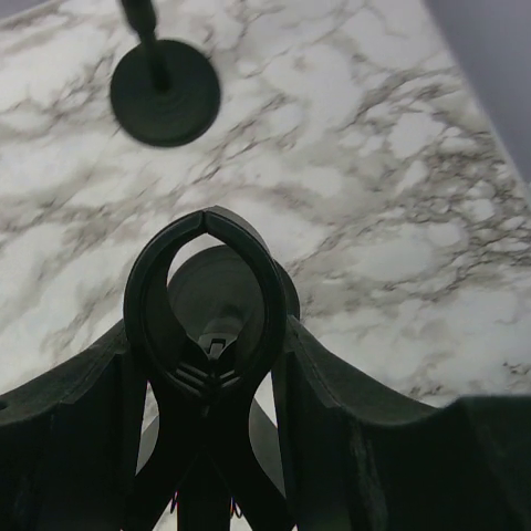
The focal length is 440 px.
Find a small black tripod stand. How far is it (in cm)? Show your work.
Location: (165, 89)
Endpoints: (116, 68), (218, 82)
Size in pixels = sqrt((218 - 116)**2 + (82 - 68)**2) = 103 px
Physical size ~ 10.0 cm
Distance from the camera = focal length * physical size / size in pixels = 440 * 10.0 / 103 = 42.7 cm
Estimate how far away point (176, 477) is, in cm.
12.6
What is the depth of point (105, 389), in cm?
9.1
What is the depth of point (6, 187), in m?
0.420
